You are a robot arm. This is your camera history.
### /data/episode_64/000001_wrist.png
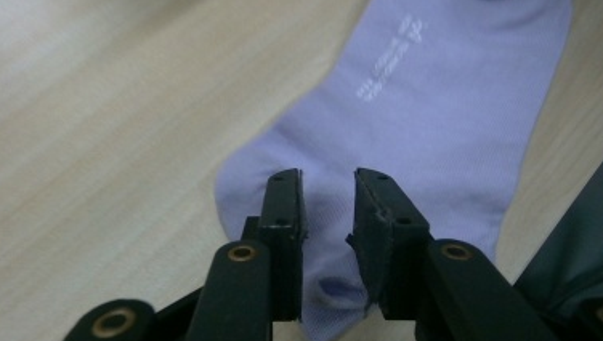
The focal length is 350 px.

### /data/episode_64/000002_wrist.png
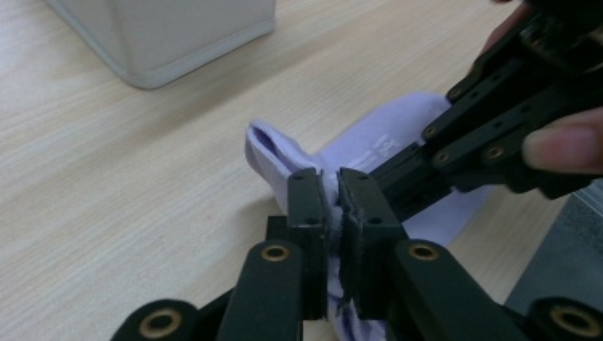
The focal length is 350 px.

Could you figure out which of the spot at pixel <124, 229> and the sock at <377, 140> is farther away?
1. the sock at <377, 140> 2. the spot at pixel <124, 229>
1. the sock at <377, 140>
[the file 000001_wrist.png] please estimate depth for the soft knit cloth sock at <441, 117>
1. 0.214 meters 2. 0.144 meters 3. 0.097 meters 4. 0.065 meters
2. 0.144 meters
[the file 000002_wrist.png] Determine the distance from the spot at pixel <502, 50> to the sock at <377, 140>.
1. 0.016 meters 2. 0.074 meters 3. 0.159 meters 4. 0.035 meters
2. 0.074 meters
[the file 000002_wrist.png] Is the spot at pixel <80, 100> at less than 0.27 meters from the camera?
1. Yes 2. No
1. Yes
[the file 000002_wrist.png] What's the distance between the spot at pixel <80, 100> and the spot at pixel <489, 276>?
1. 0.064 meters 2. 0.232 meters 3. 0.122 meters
2. 0.232 meters
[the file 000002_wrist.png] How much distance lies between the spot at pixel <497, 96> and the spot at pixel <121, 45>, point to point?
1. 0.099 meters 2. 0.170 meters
2. 0.170 meters
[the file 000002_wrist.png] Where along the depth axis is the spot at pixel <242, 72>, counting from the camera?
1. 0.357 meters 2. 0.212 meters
2. 0.212 meters
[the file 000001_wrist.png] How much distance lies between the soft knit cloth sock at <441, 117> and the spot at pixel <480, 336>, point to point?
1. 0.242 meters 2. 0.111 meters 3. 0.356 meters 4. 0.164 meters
2. 0.111 meters
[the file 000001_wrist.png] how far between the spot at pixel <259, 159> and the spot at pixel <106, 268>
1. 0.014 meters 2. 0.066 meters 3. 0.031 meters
2. 0.066 meters
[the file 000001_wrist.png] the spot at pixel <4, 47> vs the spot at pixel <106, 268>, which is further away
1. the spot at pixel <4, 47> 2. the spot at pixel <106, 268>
1. the spot at pixel <4, 47>
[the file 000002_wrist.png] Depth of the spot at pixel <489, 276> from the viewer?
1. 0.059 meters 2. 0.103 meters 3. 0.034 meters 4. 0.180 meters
4. 0.180 meters
